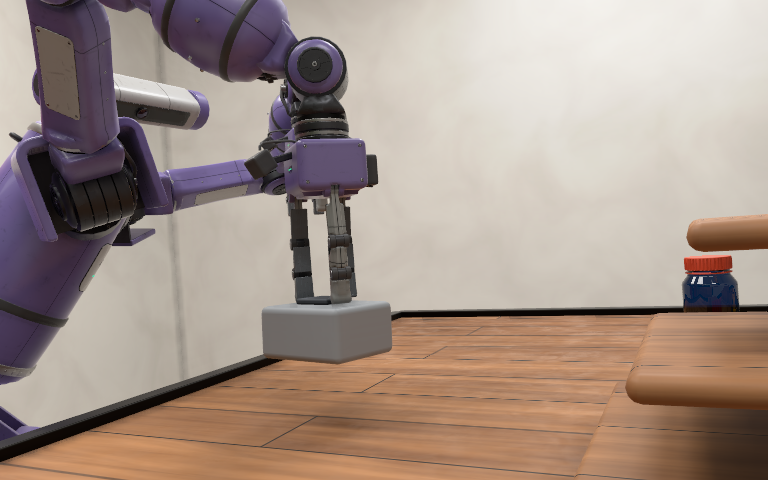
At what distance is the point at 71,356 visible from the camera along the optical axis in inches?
134.15

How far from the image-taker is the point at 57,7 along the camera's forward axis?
0.780 metres

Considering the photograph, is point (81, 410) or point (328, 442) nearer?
point (328, 442)

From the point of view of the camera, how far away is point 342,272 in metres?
0.708

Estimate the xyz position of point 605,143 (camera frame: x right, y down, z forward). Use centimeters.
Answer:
(102.2, -44.5, 296.8)

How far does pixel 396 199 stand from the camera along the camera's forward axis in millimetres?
3436

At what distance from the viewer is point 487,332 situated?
126.8cm

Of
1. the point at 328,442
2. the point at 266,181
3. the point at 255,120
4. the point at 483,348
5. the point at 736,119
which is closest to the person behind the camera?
the point at 328,442

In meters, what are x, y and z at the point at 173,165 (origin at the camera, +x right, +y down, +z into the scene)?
(-1.342, -0.475, 4.101)

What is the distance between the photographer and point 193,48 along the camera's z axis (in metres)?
0.714

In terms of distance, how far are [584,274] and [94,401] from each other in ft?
8.772

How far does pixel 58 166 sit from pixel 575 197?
2506 millimetres

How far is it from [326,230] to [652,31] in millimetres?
1914

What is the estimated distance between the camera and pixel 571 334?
117.6 centimetres

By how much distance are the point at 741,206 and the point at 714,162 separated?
21.8 centimetres

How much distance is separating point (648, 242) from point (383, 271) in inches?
52.77

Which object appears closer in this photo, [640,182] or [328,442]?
[328,442]

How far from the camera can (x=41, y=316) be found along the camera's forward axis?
108.5cm

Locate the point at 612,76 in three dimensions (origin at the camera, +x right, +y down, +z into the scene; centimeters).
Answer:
(104.6, -74.8, 294.4)

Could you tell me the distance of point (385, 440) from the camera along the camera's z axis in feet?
2.123

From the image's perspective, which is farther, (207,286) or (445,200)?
(207,286)

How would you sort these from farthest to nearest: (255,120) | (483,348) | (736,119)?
(255,120)
(736,119)
(483,348)

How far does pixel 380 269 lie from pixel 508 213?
766 millimetres
